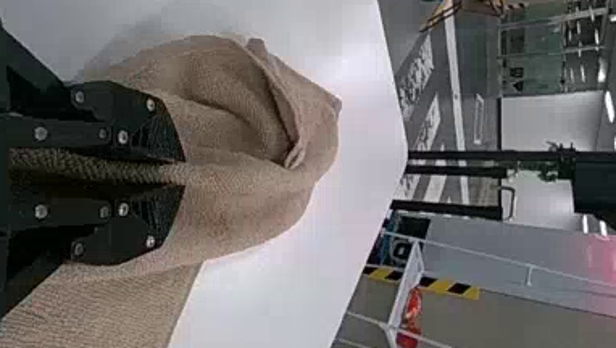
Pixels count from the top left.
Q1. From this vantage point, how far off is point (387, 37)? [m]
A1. 2.79 meters

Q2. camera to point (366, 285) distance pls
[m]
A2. 2.26 meters

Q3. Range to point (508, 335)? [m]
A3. 1.78 meters

